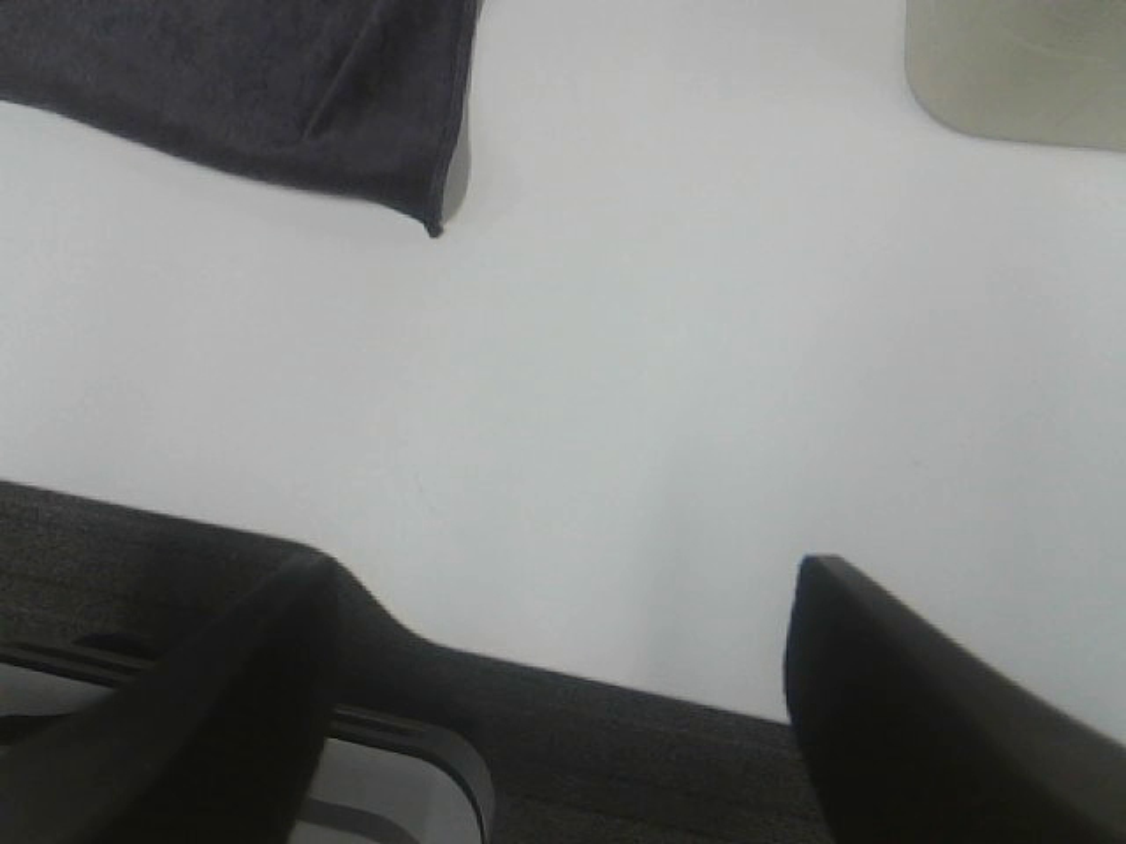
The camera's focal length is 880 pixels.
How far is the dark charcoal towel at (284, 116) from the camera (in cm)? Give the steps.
Real span: about 15.3 cm
Edges: (73, 116), (460, 116)
Span in the image = 460 - 73 = 387 px
Depth = focal length * real span / span in the image = 880 * 15.3 / 387 = 34.8 cm
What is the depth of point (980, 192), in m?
0.334
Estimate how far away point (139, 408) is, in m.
0.328
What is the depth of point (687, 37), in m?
0.350
